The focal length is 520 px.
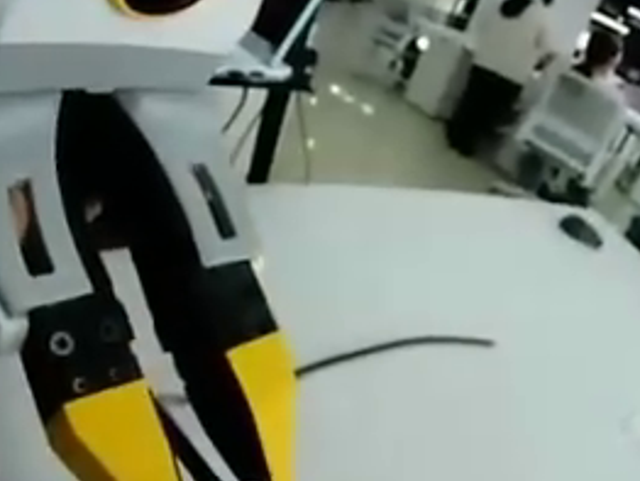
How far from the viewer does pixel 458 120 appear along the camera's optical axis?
3.63 meters

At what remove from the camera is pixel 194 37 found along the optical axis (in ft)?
0.44

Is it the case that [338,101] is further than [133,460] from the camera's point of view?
Yes

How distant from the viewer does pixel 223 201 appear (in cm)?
15.2

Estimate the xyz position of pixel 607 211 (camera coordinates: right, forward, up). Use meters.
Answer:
(2.394, 3.911, 0.383)

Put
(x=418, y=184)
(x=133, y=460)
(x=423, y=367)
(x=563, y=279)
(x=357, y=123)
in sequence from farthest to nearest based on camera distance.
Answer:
(x=357, y=123), (x=418, y=184), (x=563, y=279), (x=423, y=367), (x=133, y=460)

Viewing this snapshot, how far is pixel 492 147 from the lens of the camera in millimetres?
3589

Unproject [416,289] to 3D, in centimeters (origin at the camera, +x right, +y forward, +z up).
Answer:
(10.5, 55.9, -5.1)

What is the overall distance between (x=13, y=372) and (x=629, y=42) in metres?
3.81

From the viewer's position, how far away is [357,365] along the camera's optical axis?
0.43 m

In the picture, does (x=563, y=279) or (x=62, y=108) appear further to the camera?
(x=563, y=279)

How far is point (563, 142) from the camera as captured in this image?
269.2 centimetres

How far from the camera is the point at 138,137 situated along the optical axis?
14.4cm

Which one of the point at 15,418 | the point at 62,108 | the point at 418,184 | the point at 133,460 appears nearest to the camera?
the point at 133,460

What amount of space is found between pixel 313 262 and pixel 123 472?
44.4 centimetres

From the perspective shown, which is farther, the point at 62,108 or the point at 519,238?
the point at 519,238

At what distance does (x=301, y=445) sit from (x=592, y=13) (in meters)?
5.83

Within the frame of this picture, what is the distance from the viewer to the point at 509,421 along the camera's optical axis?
1.406 feet

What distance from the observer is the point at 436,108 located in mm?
3985

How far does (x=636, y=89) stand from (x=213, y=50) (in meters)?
3.82

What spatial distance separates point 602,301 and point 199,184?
74.6 cm

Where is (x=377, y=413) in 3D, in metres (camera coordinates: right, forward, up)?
(0.046, 0.390, -0.135)

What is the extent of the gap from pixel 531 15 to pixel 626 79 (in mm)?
787
